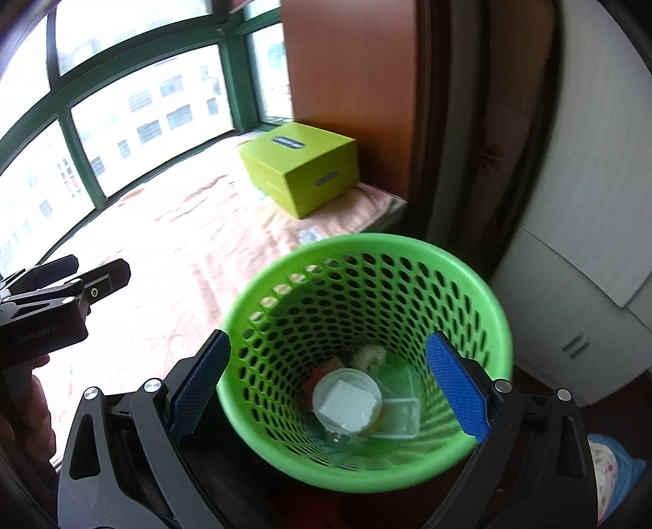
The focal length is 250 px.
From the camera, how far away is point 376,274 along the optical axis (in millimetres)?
324

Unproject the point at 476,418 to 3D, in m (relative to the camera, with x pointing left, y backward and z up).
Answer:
(-0.049, -0.060, -0.052)

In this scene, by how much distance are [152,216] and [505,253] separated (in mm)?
886

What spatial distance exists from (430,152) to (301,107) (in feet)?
0.934

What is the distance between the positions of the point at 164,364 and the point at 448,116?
1.855 feet

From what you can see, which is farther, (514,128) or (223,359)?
(514,128)

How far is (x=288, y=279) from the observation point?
0.972 feet

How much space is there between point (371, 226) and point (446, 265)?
0.485 ft

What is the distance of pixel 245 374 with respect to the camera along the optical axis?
0.224 metres

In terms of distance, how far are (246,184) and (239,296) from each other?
341 millimetres

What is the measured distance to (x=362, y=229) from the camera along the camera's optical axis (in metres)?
0.369

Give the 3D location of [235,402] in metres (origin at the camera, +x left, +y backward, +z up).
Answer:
(0.075, -0.171, -0.114)

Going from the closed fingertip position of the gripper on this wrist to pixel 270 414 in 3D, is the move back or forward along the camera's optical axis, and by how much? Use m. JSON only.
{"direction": "forward", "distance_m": 0.090}

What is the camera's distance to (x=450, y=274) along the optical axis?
25.5 centimetres

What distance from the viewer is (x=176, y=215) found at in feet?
1.535

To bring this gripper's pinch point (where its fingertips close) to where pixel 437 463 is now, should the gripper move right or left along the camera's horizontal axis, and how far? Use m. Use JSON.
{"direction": "right", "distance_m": 0.073}

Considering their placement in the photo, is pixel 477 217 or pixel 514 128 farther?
pixel 477 217

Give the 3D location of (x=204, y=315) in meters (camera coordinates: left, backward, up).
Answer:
(0.157, -0.286, -0.067)

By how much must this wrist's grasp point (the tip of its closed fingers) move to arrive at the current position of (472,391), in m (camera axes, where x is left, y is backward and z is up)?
(-0.048, 0.062, -0.008)

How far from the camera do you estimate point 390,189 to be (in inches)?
16.82

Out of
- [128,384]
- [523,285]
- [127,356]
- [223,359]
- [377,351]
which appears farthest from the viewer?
[523,285]

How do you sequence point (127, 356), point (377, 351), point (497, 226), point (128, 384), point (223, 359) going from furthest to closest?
point (497, 226), point (377, 351), point (127, 356), point (128, 384), point (223, 359)

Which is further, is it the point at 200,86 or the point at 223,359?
the point at 200,86

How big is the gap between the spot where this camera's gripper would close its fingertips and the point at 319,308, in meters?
0.219

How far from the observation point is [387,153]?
1.252 feet

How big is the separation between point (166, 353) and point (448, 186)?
62.4 centimetres

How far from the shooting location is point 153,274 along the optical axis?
35.1 cm
